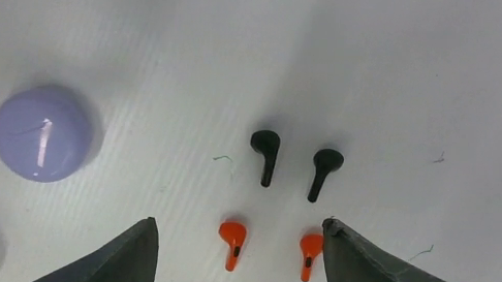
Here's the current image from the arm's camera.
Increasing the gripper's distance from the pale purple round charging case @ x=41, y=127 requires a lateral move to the right.
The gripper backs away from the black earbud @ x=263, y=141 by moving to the left.
